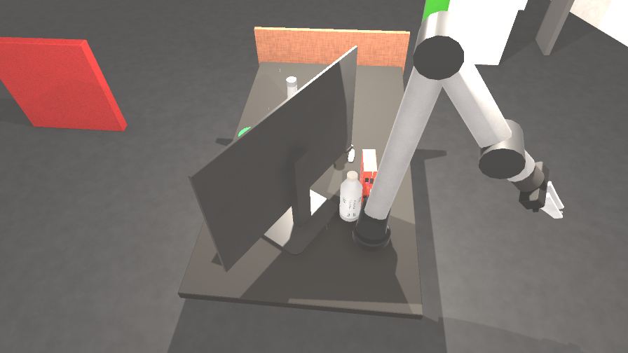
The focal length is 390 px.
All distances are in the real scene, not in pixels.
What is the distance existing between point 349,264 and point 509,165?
50.7 cm

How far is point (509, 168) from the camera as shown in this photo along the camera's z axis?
0.75 m

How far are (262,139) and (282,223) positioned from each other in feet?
1.28

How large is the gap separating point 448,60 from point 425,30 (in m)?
0.06

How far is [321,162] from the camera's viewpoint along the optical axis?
1.15 meters

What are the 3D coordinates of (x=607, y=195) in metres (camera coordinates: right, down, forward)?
(1.519, 0.100, 2.039)

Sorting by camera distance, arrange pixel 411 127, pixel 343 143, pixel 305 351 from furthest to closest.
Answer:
pixel 305 351
pixel 343 143
pixel 411 127

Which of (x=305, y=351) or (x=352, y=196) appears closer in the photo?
(x=352, y=196)

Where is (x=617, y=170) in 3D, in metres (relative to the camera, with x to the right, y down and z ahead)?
(1.660, -0.033, 2.156)

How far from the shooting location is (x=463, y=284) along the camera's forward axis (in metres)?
1.72

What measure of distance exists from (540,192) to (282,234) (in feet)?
2.18

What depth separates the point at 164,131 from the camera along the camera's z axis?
8.082ft

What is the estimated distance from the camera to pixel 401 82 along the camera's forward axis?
165.9 centimetres

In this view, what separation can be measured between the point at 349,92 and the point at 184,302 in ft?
3.87

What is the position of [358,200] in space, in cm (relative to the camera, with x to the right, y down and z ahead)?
(12.7, 6.9, 111.9)

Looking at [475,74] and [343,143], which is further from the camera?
[343,143]

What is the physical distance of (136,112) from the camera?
2.60 metres

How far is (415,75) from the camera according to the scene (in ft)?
2.33

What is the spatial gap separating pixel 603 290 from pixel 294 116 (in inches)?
64.18

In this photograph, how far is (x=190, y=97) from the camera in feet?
8.86

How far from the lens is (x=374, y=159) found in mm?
1125

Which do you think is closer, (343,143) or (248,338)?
(343,143)

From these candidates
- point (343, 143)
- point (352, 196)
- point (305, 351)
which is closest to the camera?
point (352, 196)
